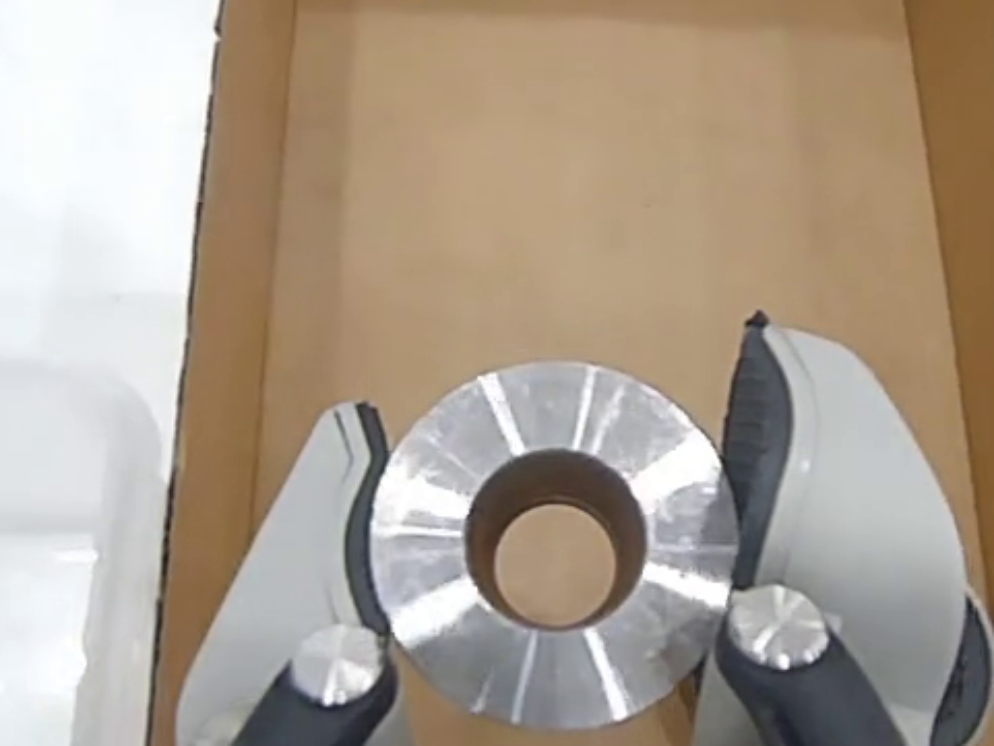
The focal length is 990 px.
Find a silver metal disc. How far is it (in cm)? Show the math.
Pixel: (556, 430)
Edges: (553, 362), (553, 728)
Size in pixels = 728 − 362 = 366 px
Physical size ≈ 4.1 cm
Distance from the camera = focal length × physical size / size in pixels = 990 × 4.1 / 366 = 11.1 cm
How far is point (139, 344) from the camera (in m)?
0.28
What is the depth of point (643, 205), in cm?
30.1
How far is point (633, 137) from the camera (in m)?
0.31
